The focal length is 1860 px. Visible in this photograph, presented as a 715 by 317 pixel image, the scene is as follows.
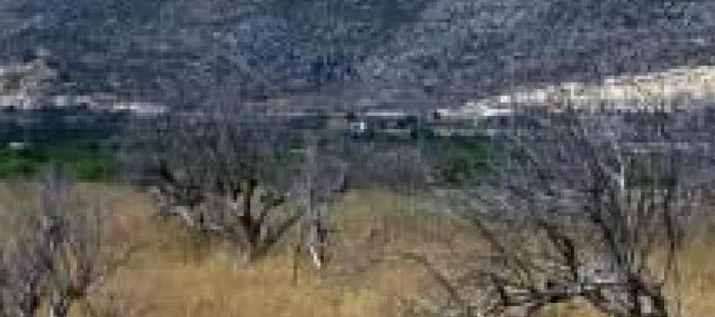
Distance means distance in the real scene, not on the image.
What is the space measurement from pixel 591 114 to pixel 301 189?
66.6 ft

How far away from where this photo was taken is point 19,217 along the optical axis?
878 inches

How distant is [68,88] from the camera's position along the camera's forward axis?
74.8 metres

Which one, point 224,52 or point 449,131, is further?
point 224,52

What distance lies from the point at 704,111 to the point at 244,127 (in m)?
20.6

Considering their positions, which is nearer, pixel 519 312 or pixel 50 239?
pixel 519 312

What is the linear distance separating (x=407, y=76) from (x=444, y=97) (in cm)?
2750

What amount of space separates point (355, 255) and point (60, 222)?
9.90 metres

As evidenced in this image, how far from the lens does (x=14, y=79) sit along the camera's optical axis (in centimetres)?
7969

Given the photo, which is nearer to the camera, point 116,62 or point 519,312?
point 519,312

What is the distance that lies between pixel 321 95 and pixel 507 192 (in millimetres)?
38294

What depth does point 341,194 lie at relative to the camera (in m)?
35.3

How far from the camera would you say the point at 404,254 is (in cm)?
1138

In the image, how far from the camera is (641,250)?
9197 mm

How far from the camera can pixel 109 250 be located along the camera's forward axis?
26582 mm

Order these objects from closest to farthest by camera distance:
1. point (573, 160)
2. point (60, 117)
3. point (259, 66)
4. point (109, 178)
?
point (573, 160) → point (109, 178) → point (259, 66) → point (60, 117)

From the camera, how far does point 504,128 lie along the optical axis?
33.5 feet

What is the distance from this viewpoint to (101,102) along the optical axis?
64889 mm

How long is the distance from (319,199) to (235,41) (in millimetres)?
44810

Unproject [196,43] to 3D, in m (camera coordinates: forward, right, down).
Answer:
(73.29, -6.33, -4.53)

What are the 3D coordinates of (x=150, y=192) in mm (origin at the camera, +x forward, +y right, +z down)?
(35898, -3985, 647)

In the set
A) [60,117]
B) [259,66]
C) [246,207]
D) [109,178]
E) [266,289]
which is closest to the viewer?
[266,289]

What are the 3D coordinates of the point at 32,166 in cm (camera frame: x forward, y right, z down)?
(4957, -863, 21)
